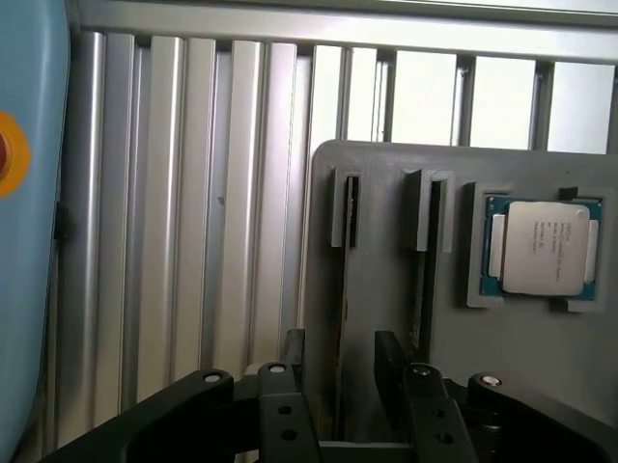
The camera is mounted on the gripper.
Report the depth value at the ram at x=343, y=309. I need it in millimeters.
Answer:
172 mm
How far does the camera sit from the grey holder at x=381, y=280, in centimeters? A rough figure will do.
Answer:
18 cm
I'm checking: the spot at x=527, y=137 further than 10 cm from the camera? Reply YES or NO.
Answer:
YES
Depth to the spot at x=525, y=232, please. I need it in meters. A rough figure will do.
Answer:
0.17 m
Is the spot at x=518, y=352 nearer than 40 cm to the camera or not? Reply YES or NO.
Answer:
YES
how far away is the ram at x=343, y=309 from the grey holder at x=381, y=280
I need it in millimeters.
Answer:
26 mm
